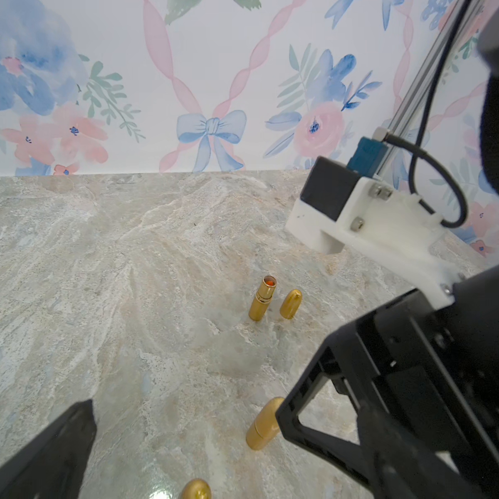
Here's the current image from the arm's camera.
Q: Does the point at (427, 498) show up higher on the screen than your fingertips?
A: No
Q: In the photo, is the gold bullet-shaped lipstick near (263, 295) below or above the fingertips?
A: Above
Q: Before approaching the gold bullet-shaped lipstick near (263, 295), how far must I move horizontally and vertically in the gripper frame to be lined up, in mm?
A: Right: 42 mm, down: 95 mm
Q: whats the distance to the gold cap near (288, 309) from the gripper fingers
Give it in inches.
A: 10.4 in
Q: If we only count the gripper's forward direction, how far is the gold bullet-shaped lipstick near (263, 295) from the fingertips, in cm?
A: 19.9 cm
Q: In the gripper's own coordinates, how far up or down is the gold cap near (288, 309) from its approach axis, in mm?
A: Down: 128 mm
